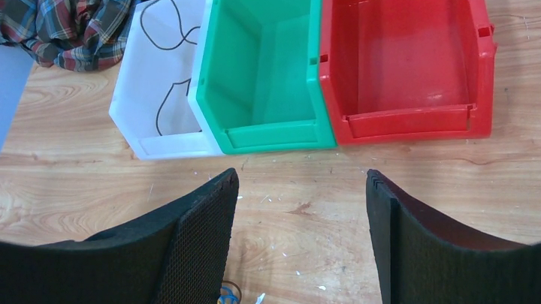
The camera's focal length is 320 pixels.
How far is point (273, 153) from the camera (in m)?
0.340
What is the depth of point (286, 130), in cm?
28.9
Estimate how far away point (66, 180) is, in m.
0.465
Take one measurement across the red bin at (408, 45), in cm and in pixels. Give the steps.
Physical span: about 12.1 cm
Edge pixels: (321, 51), (494, 51)
Apparent span = 494 - 321 = 173 px
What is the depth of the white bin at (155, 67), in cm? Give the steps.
Physical span: about 18.3 cm
Edge pixels: (160, 0), (167, 158)
Apparent span = sqrt((167 - 160)^2 + (158 - 0)^2) = 158 px
Distance from the camera = focal length * physical span / apparent span = 320 * 18.3 / 158 = 37.1 cm
